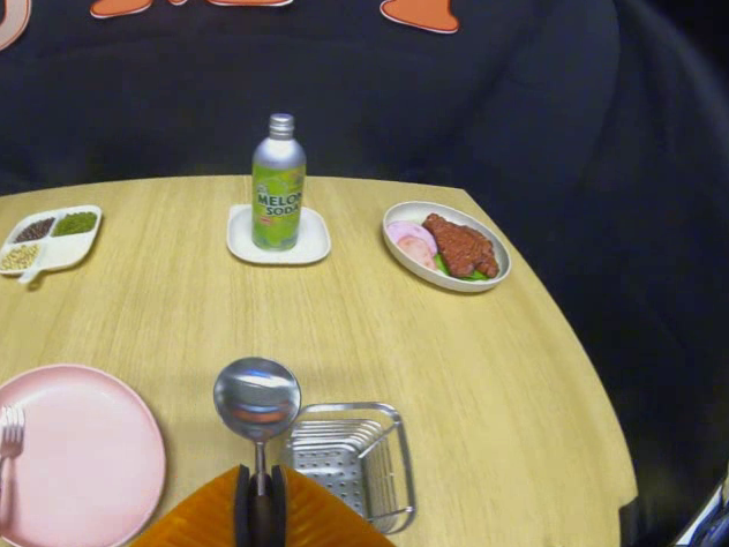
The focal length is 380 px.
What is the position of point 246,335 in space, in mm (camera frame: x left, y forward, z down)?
(118, 362, 71)

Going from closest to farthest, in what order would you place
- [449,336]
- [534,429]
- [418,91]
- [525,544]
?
[525,544] < [534,429] < [449,336] < [418,91]

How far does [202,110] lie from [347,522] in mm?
693

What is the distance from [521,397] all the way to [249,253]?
38.0 cm

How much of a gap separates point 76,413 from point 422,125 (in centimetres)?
75.8

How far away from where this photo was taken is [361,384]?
13.64 inches

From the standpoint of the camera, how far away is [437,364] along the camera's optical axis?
387mm

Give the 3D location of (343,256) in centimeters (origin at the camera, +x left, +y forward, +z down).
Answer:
(2.7, 49.7, -2.5)

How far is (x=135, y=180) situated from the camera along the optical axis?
0.571m

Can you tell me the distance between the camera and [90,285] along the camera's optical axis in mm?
363

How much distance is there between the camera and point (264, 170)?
0.391 m

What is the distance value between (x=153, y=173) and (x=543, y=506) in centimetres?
83.3

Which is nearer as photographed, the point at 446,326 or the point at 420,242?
the point at 446,326

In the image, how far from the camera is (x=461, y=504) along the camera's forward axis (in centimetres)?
26.4

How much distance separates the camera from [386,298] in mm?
450

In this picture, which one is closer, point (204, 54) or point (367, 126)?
point (204, 54)

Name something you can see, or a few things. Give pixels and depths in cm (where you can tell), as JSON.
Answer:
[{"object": "small white dish", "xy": [278, 255], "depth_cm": 46.9}, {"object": "spoon", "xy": [257, 402]}, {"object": "green soda bottle", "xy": [278, 184], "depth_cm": 40.1}, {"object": "wire cutlery holder", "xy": [354, 461]}, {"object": "wooden table", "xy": [207, 314], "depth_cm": 37.2}, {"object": "pink plate", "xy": [84, 464], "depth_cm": 20.4}]

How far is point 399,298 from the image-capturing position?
45.5 centimetres
